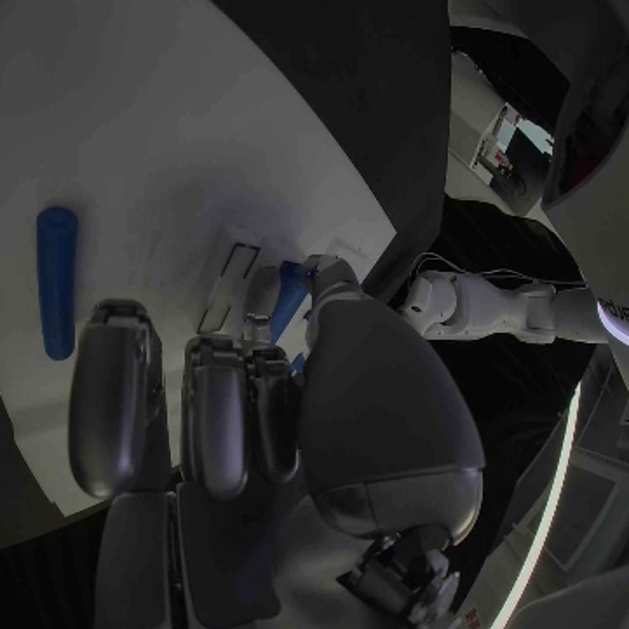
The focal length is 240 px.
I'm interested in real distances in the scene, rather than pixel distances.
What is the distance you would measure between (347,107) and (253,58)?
0.070 metres

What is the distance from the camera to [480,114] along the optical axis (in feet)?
3.446

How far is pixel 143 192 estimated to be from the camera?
71 millimetres

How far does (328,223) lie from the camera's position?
187 millimetres

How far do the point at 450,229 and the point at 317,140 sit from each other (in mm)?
1325

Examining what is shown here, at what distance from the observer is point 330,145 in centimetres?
13.2

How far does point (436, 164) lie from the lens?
291mm

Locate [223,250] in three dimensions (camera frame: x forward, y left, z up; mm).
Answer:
(122, 50, 29)

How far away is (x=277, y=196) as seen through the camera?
12.8 cm

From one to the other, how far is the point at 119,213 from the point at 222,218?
0.167ft

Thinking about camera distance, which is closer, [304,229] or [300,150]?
[300,150]

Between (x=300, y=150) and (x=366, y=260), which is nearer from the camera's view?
(x=300, y=150)

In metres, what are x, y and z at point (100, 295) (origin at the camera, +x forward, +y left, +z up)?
(0.077, 0.095, 0.007)

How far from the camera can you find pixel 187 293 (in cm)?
12.1

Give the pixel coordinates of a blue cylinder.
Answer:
(56, 281)

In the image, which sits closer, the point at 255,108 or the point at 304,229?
the point at 255,108

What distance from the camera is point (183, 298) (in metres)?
0.121

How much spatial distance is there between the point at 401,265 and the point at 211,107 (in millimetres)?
510
